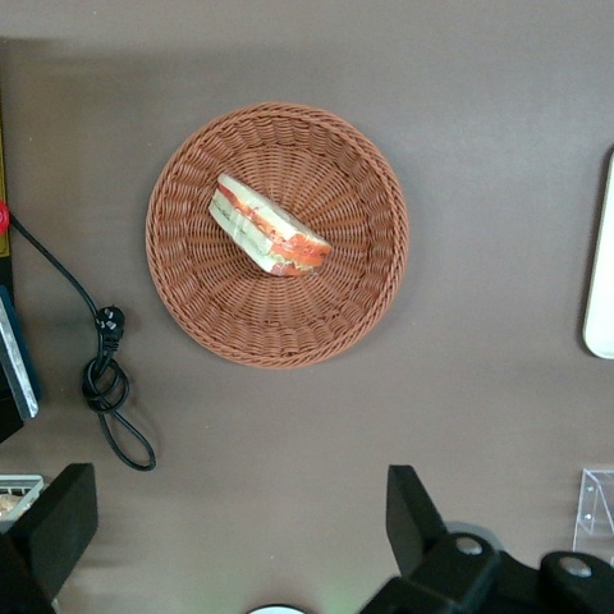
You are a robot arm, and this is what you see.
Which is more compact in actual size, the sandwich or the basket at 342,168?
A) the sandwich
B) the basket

A) the sandwich

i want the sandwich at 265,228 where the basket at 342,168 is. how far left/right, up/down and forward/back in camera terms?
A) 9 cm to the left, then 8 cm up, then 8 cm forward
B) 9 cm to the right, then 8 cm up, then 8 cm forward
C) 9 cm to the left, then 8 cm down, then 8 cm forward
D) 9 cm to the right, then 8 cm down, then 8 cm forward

B) 9 cm to the right, then 8 cm up, then 8 cm forward

